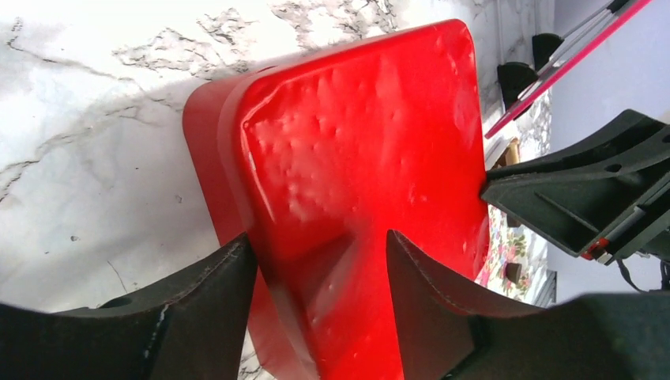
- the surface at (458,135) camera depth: 0.216 meters
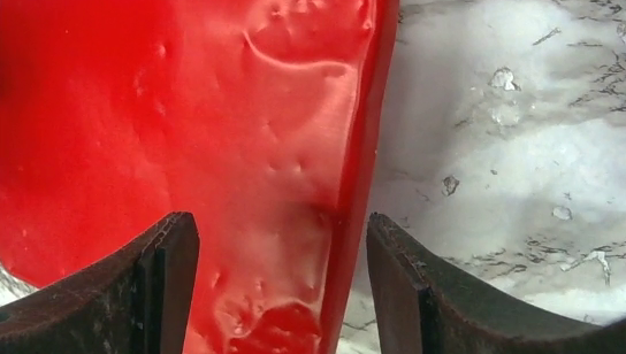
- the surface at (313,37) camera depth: 0.148 meters
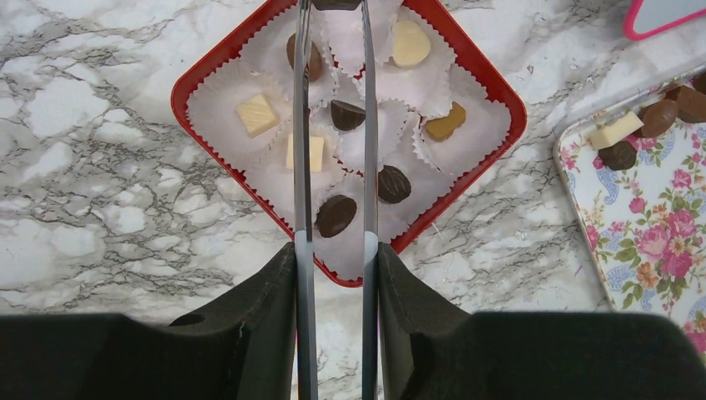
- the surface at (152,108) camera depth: 0.281 meters
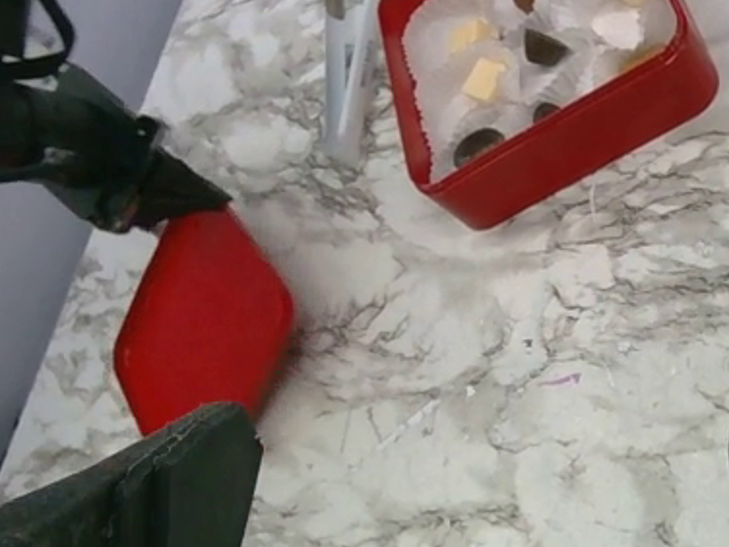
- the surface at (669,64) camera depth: 0.427 meters
